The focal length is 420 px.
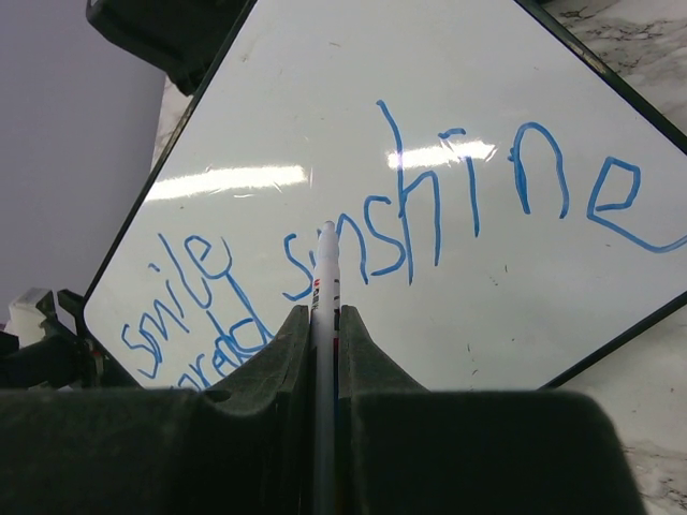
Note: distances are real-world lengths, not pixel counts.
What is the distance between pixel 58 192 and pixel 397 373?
79.7cm

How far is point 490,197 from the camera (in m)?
0.24

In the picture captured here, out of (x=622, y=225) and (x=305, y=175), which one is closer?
(x=622, y=225)

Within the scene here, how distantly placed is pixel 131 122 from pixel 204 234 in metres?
0.59

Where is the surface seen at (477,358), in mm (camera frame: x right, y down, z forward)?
(83, 63, 267)

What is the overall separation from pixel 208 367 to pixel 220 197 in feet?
0.48

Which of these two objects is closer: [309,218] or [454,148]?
[454,148]

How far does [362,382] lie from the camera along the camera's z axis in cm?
8.0

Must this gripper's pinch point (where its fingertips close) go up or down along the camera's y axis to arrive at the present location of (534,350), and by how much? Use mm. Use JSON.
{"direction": "down", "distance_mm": 35}

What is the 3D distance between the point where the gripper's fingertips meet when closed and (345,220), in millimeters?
132

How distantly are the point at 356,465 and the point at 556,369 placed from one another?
257mm

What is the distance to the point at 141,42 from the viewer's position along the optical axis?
1.302ft

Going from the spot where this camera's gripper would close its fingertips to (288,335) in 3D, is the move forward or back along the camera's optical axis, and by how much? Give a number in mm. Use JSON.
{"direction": "back", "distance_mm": 39}

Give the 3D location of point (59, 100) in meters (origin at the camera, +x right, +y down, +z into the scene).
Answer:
(-0.474, -0.264, 0.688)

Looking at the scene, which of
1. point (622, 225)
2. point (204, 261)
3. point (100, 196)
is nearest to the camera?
point (622, 225)

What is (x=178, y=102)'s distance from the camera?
2.327 ft

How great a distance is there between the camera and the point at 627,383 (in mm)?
254

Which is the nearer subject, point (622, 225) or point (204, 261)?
point (622, 225)

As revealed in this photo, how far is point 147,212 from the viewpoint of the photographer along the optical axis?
328 millimetres

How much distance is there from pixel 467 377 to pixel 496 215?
4.21 inches

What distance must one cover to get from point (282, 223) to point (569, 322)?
189mm

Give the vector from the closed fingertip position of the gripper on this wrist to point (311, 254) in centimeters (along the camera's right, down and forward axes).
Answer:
(-1.8, -2.3, 13.9)

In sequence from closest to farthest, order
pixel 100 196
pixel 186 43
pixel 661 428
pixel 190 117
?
pixel 661 428 → pixel 190 117 → pixel 186 43 → pixel 100 196

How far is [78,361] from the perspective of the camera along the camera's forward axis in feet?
1.48

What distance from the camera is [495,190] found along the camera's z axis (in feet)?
0.78

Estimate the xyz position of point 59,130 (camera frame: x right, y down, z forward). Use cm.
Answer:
(-47.6, -21.5, 69.1)

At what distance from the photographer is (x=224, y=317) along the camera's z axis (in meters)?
0.33
